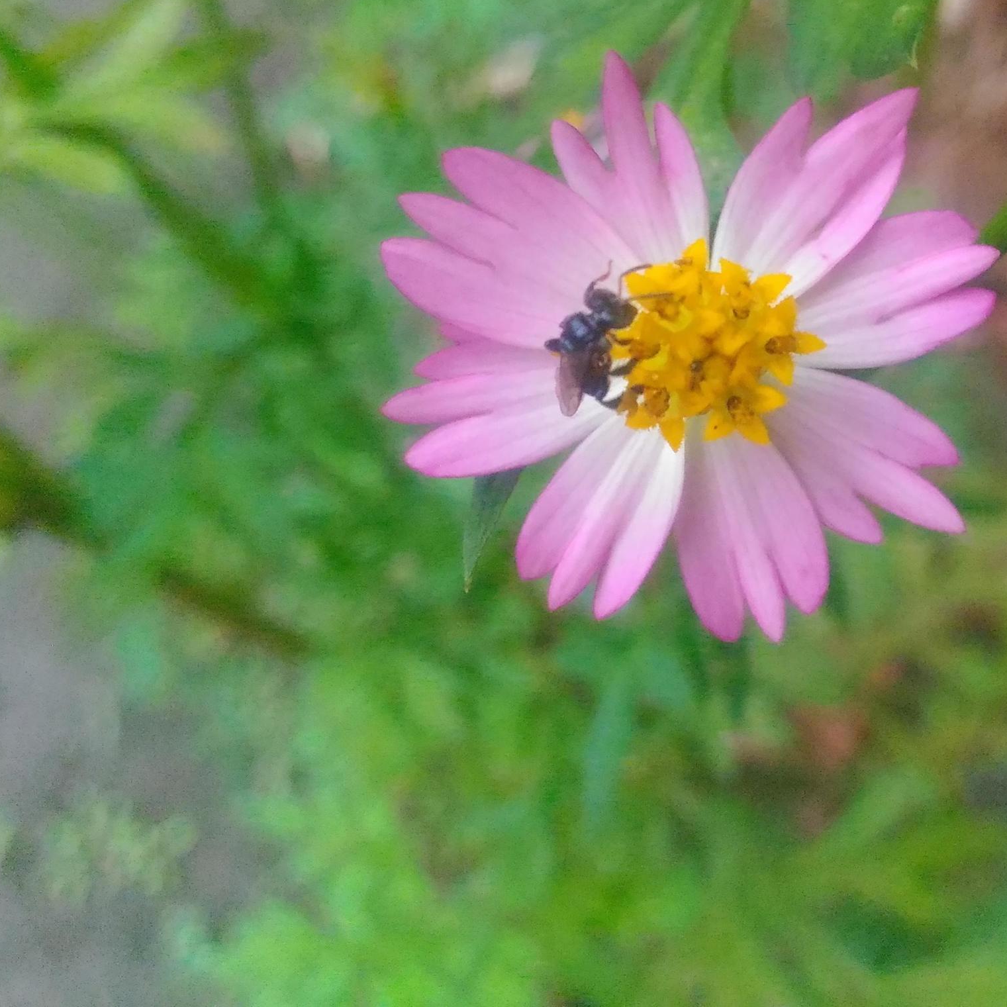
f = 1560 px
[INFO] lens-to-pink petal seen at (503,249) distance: 67 mm
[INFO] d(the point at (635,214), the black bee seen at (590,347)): 6 mm
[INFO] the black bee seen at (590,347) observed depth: 68 mm
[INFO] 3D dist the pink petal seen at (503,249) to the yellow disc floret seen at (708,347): 10 mm
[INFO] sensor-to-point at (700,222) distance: 68 mm
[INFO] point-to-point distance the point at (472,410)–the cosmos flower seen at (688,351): 10 mm
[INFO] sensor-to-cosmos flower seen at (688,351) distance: 67 mm
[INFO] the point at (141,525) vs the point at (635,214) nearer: the point at (635,214)
